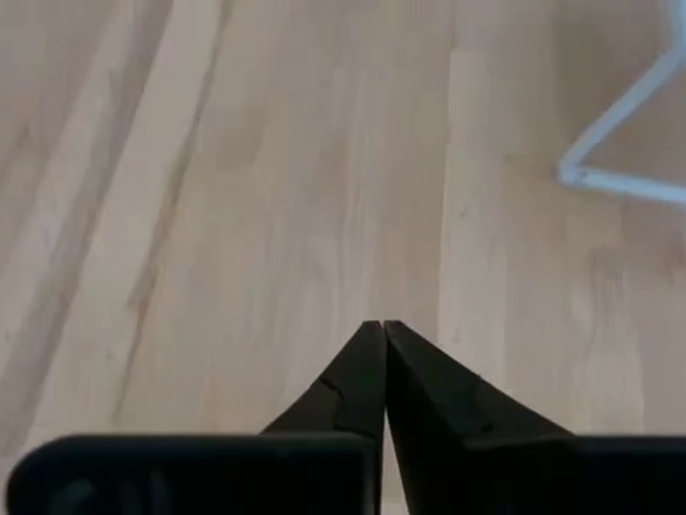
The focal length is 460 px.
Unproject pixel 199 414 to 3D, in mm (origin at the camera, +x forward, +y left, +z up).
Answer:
(272, 86, -93)

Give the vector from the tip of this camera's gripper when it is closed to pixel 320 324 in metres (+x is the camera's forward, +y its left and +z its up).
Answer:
(0.190, 0.023, -0.024)

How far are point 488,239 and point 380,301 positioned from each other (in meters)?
0.093

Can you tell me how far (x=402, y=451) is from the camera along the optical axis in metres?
0.085

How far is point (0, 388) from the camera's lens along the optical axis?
10.42 inches

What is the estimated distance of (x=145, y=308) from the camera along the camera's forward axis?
29.1 cm

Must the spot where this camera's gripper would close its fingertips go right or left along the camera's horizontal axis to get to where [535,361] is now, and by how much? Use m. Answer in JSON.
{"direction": "right", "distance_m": 0.119}

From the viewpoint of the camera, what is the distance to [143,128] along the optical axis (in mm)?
335

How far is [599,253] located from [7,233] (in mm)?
411

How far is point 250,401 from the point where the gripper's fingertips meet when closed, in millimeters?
193

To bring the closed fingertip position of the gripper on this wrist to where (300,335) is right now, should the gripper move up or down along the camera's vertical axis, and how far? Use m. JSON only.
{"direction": "down", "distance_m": 0.031}

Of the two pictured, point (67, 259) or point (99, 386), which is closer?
point (99, 386)

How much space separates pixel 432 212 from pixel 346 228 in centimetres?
6.4

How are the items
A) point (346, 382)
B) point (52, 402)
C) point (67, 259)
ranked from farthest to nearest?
1. point (67, 259)
2. point (52, 402)
3. point (346, 382)

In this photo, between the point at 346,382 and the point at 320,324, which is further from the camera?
the point at 320,324

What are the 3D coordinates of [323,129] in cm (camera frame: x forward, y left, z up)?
(35.1, 1.5, 9.7)

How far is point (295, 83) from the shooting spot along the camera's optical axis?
0.363 m

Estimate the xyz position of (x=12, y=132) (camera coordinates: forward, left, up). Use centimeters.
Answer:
(32.2, 23.6, 8.9)

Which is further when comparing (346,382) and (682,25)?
(682,25)

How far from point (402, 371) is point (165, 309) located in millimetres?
244

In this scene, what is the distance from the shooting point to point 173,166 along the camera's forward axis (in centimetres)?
32.7

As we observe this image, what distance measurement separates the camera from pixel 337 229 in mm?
323

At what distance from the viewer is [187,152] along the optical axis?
1.090 feet

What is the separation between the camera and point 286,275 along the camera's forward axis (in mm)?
308

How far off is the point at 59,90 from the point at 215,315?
21.2 centimetres

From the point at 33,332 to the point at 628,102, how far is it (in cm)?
39.0

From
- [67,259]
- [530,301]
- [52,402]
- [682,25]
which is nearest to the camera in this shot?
[682,25]
